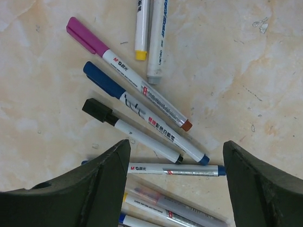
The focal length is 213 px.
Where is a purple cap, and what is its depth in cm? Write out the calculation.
Pixel: (85, 37)
Endpoints: (68, 22), (104, 53)
Size in the image = √((104 - 68)² + (53 - 22)²) = 48 px
True size ≈ 3.9 cm
Depth = focal length × true size / size in the image = 213 × 3.9 / 48 = 17.3 cm
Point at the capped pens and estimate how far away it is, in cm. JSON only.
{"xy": [158, 122], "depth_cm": 19.1}
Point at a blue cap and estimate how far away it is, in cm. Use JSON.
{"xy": [104, 80], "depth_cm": 18.8}
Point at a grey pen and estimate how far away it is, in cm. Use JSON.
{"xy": [158, 38], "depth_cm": 17.5}
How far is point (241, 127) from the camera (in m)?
0.194
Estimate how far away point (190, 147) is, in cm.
19.4
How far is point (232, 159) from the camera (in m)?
0.123
